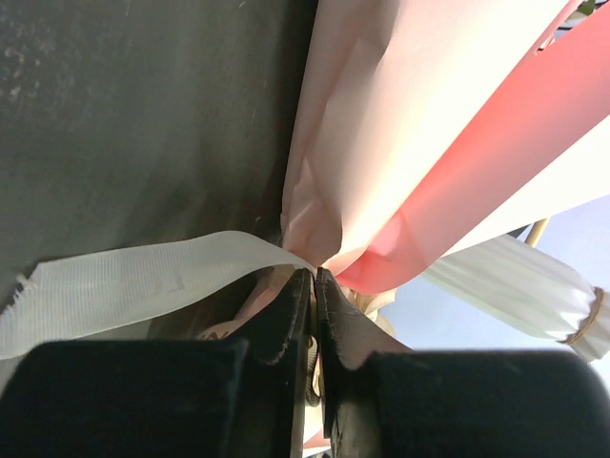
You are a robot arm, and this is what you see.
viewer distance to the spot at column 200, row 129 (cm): 13.0
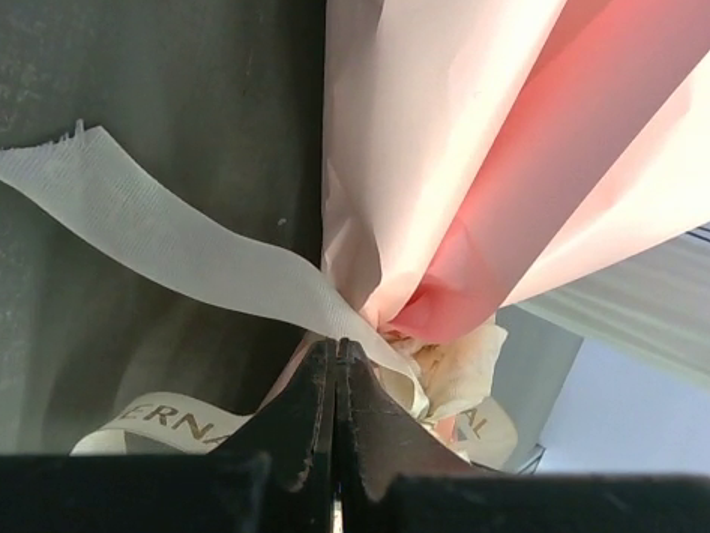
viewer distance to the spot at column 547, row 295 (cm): 38.5
